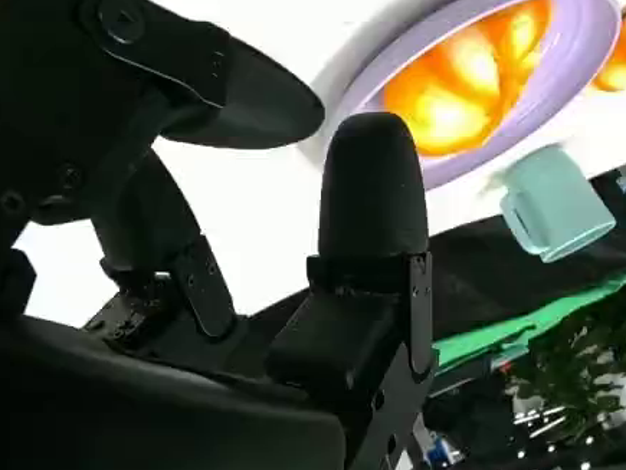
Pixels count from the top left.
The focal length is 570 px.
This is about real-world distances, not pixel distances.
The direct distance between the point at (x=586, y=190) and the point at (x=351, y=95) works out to 34.1 centimeters.
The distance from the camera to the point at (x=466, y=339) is 97.9 centimeters.
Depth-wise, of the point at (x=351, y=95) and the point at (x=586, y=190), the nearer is the point at (x=351, y=95).
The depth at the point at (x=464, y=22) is 25.0 centimeters.
